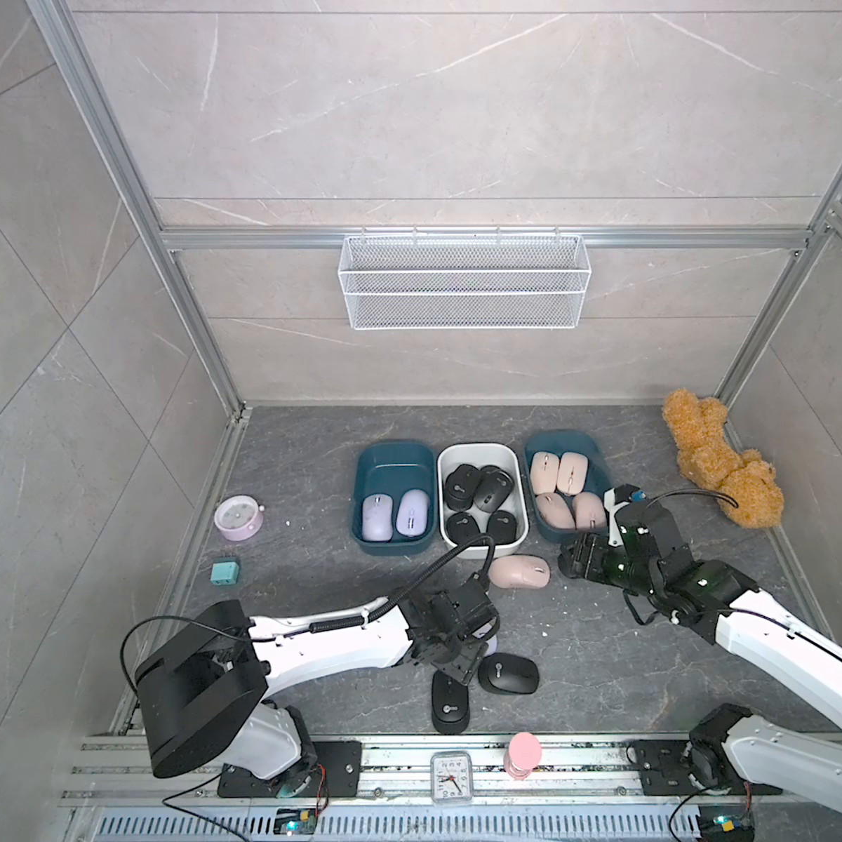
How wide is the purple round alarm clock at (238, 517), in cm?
9.5
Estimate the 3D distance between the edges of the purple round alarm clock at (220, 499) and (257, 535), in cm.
11.2
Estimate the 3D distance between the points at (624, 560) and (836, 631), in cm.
55.5
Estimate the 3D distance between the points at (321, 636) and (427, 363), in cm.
78.9
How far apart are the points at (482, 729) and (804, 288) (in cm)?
100.7
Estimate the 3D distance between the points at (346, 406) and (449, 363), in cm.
27.0
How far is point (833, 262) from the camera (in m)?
0.930
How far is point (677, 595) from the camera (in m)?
0.583
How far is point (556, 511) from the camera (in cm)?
100.0
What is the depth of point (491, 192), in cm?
88.4
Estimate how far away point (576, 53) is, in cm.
73.2
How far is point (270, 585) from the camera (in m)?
0.944
